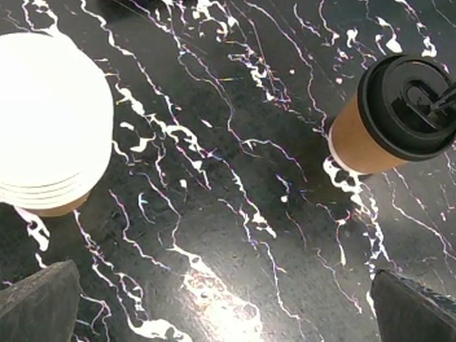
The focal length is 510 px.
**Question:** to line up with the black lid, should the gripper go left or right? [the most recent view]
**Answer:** right

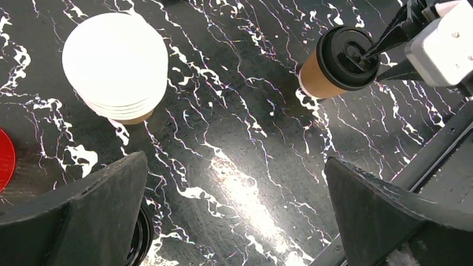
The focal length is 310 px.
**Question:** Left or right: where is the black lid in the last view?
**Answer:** right

